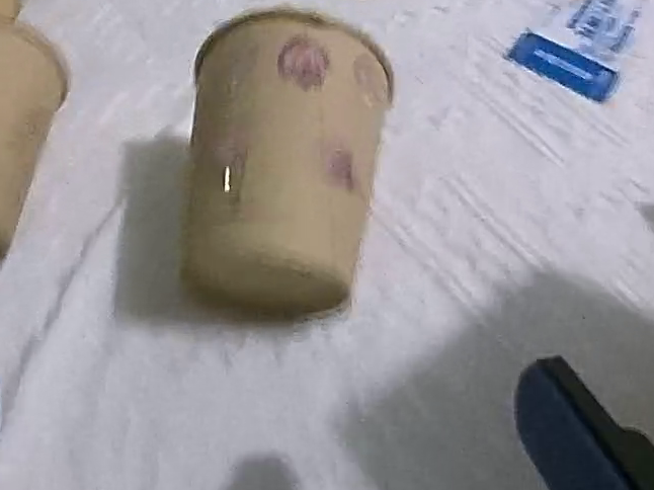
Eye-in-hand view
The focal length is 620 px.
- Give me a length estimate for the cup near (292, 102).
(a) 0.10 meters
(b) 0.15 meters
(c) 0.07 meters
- a
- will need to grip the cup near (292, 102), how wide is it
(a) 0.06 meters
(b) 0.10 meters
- a
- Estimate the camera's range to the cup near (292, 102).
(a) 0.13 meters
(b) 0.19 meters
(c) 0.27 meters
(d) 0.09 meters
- b
